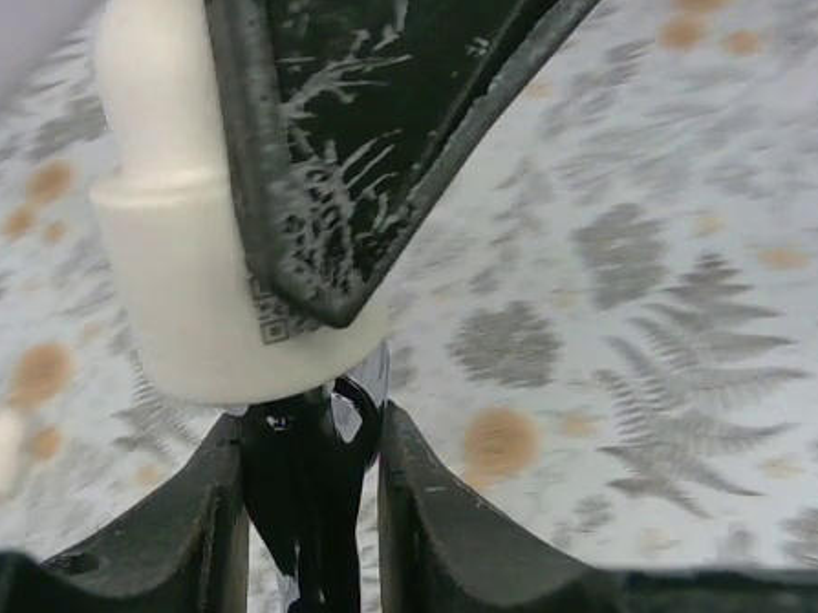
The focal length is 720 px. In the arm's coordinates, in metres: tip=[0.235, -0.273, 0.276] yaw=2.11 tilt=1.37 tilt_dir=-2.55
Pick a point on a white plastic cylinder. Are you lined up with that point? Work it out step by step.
White plastic cylinder: at (165, 215)
Where the gripper would land, going straight down: (319, 431)
Gap right in the picture ≈ 0.001 m
Gap up in the picture ≈ -0.001 m
Picture right, in the arm's axes = (cos(yaw), sin(yaw)) = (cos(2.11), sin(2.11)) = (-0.513, 0.858)
Picture up, in the arm's axes = (-sin(yaw), cos(yaw)) = (-0.858, -0.513)
Move = gap right · picture right + gap up · picture up = 0.001 · (-0.513, 0.858) + (-0.001) · (-0.858, -0.513) = (0.000, 0.001) m
Target = tip + move = (0.235, -0.273) + (0.000, 0.001) = (0.235, -0.272) m
Distance to move = √(0.000² + 0.001²) = 0.001 m
Lined up (within 0.02 m)? 0.001 < 0.02, so yes
